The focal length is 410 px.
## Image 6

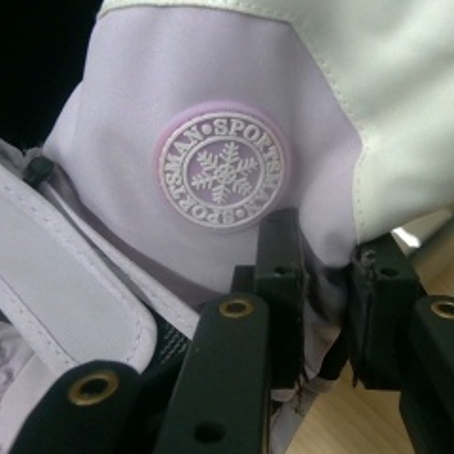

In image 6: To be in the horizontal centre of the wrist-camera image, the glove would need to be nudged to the left.
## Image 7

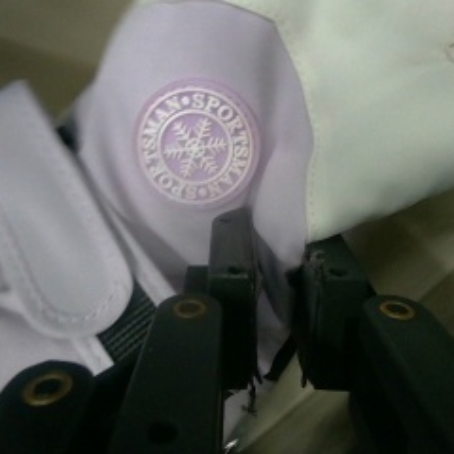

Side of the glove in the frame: right.
